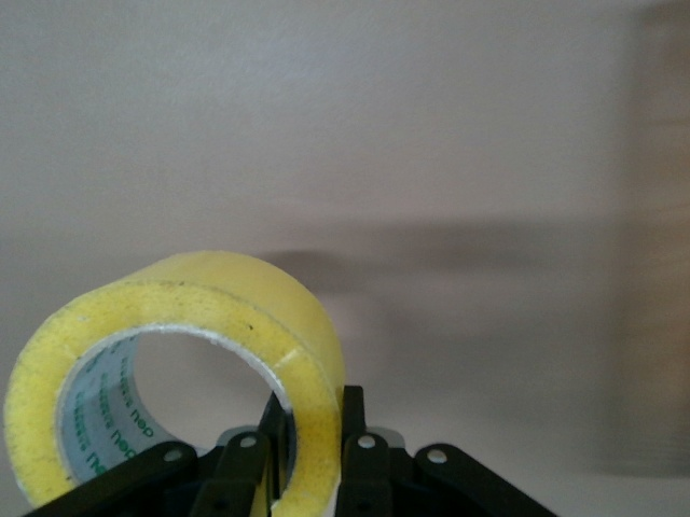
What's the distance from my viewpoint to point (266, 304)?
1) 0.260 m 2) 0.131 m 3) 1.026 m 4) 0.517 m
2
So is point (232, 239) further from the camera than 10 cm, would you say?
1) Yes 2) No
1
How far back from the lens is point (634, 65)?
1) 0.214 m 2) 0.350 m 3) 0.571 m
1
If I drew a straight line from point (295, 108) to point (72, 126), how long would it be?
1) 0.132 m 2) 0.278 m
1
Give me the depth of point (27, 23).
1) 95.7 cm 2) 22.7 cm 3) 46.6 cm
2
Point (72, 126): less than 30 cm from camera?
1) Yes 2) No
1
